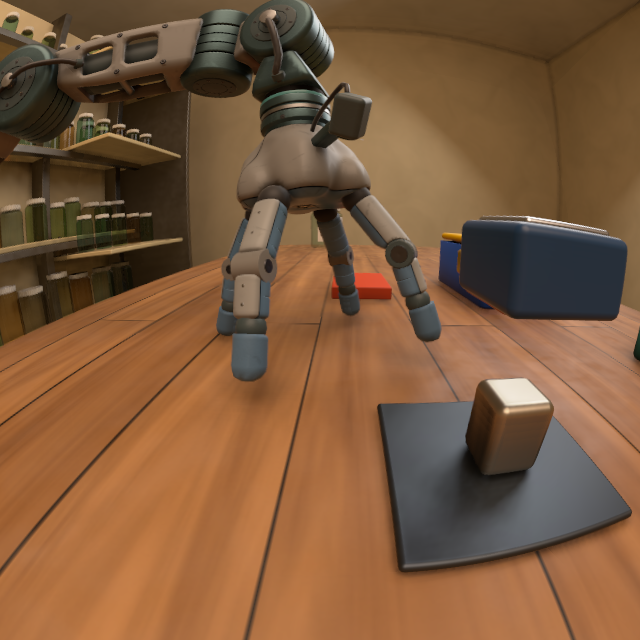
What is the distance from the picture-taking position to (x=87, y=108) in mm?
1481

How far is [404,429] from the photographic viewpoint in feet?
0.521

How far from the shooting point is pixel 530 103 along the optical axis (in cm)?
225.5

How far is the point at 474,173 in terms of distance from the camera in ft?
8.380

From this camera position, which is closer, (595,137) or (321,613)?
(321,613)

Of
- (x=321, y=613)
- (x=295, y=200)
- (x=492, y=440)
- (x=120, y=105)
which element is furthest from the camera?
(x=120, y=105)

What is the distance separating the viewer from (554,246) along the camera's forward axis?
7.7cm

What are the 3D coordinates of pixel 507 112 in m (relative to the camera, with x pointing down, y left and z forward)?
(-2.000, -1.807, 2.325)

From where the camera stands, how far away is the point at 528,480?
0.365ft

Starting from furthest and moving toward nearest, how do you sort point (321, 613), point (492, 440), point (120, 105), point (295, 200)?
1. point (120, 105)
2. point (295, 200)
3. point (492, 440)
4. point (321, 613)

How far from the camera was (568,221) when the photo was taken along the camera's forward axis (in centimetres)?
242.0

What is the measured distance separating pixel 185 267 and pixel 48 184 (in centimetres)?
113.5

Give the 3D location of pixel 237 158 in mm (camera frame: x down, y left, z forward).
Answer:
(-1484, 758, 2675)

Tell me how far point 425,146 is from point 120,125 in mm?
2433

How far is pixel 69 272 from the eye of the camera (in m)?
1.625

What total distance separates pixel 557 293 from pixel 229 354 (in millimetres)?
243

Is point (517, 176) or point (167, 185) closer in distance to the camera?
point (167, 185)

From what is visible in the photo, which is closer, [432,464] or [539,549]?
[539,549]

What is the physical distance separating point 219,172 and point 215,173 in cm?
4.1

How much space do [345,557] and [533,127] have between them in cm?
365.5

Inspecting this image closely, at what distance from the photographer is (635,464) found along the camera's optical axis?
10.4cm

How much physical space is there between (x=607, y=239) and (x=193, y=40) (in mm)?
338

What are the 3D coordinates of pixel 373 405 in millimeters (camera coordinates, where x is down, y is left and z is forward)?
(52, -33, 192)
